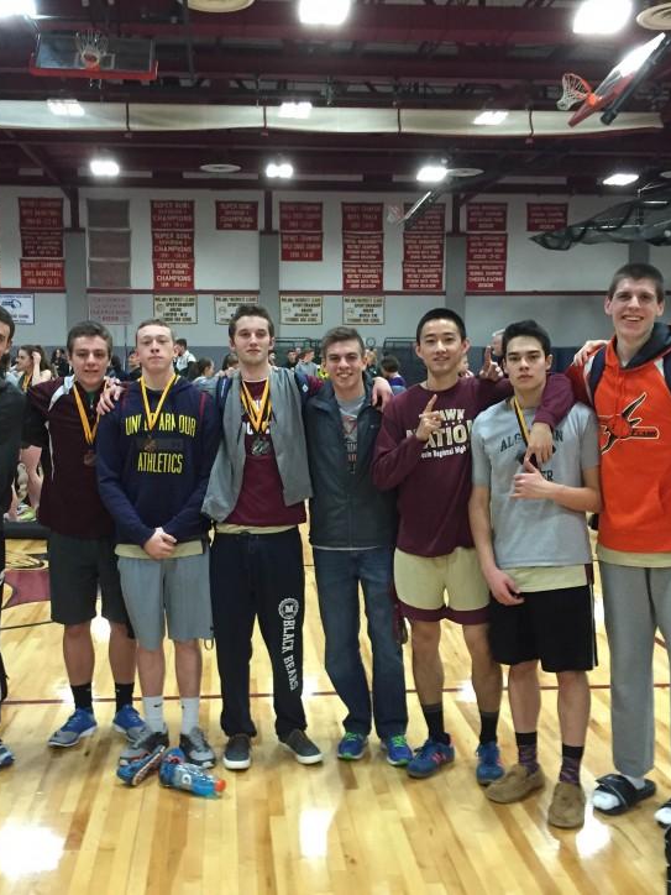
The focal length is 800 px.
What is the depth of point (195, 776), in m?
3.232
